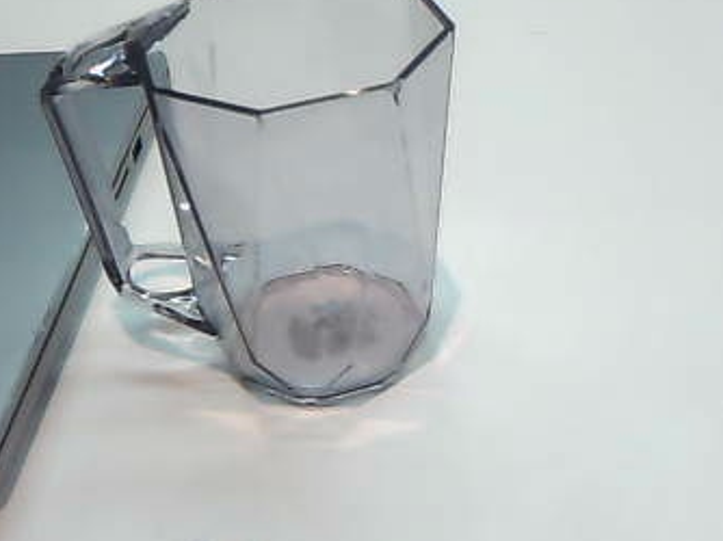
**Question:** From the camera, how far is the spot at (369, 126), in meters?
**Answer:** The camera is 0.224m from the spot at (369, 126).

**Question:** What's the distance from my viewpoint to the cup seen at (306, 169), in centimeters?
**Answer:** 22.7cm.

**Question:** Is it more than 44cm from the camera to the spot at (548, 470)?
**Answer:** no

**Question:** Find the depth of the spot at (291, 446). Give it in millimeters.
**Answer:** I'd estimate 274mm.

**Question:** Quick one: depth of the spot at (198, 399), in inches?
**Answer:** Roughly 11.4in from the viewpoint.

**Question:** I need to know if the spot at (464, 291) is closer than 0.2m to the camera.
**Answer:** no

